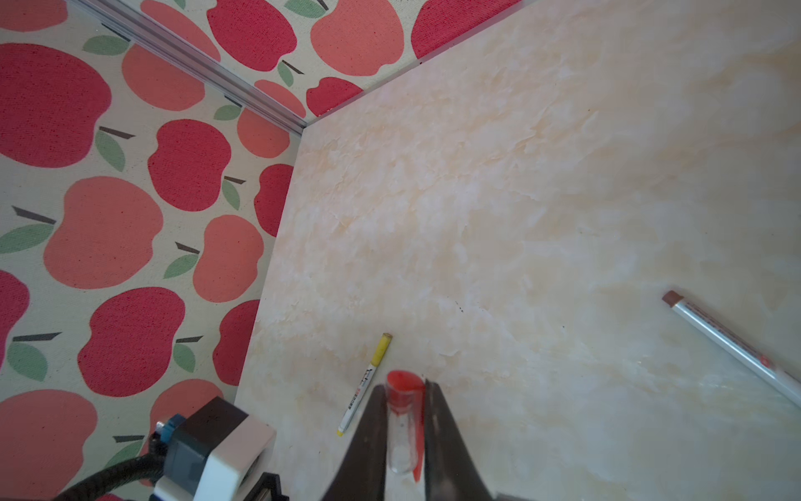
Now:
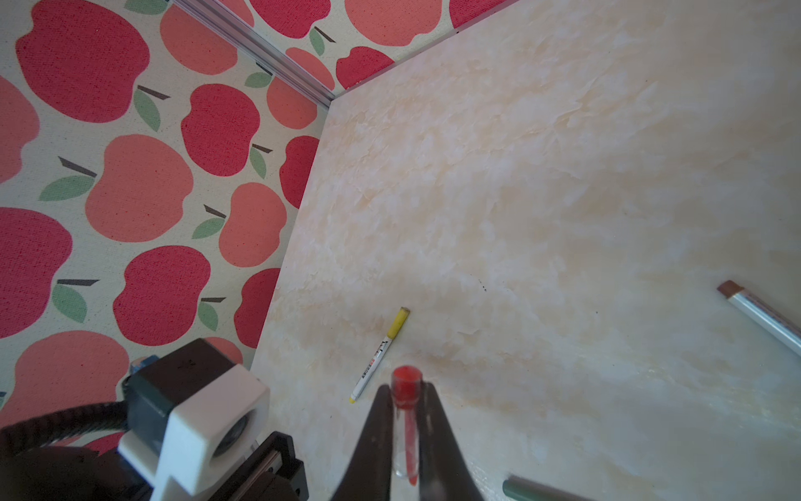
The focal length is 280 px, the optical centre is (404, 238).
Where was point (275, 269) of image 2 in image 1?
[255, 301]
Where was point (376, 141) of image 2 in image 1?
[350, 168]
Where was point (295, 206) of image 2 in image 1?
[272, 234]
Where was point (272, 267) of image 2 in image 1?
[251, 299]
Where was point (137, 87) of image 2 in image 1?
[98, 128]
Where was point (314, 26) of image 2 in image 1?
[282, 60]
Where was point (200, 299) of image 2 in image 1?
[175, 341]
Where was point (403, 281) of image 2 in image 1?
[384, 307]
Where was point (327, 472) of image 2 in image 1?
out of view
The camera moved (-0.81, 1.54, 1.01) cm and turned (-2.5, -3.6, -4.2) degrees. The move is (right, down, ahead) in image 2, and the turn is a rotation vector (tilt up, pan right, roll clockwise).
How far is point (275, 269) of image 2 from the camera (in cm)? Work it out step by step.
Same point in image 1: (255, 301)
Lens distortion: small
Corrected for the turn = (255, 301) rotated by (2.5, 3.6, 4.2) degrees = (274, 277)
Parallax in y = 277 - 269 = 8 px, too small to triangulate
Estimated depth ≈ 70.3 cm
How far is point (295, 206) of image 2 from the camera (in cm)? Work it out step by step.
Same point in image 1: (272, 234)
Lens distortion: small
Corrected for the turn = (272, 234) rotated by (2.5, 3.6, 4.2) degrees = (294, 213)
Parallax in y = 213 - 206 = 7 px, too small to triangulate
Estimated depth ≈ 73.2 cm
